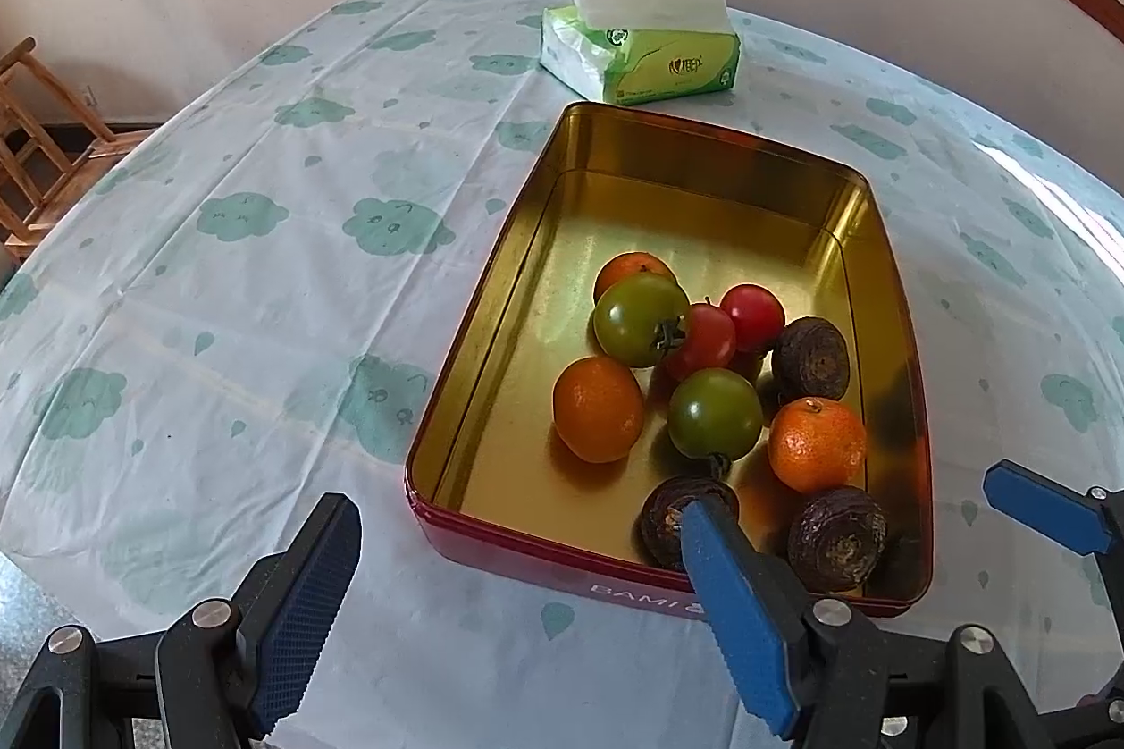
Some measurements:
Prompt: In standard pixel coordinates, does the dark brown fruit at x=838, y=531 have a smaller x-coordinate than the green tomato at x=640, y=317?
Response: No

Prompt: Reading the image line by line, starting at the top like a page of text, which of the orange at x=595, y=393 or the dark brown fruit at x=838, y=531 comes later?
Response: The dark brown fruit

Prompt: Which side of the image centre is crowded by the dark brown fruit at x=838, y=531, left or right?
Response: Right

